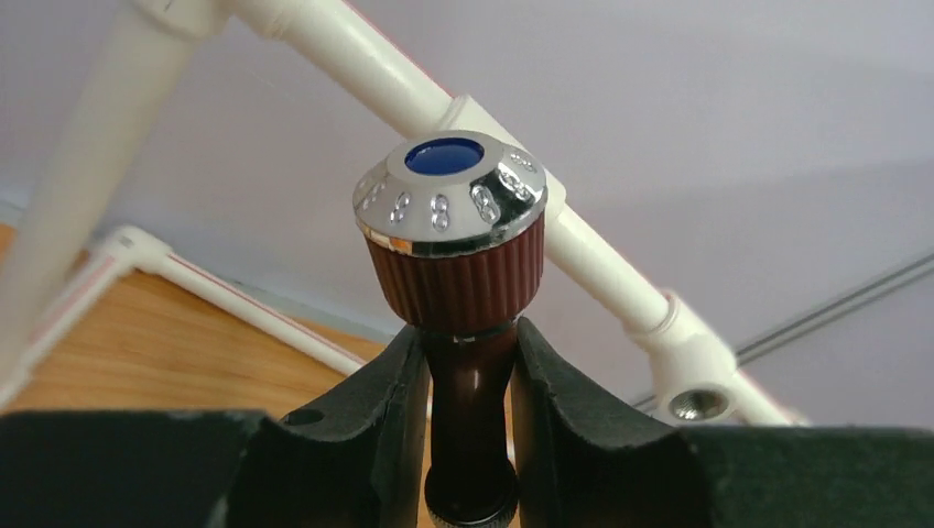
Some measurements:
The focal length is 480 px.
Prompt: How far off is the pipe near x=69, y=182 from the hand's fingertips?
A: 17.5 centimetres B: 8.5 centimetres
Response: A

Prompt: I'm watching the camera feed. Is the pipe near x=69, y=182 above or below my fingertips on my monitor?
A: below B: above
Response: B

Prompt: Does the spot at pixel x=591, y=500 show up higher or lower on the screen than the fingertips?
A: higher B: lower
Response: B

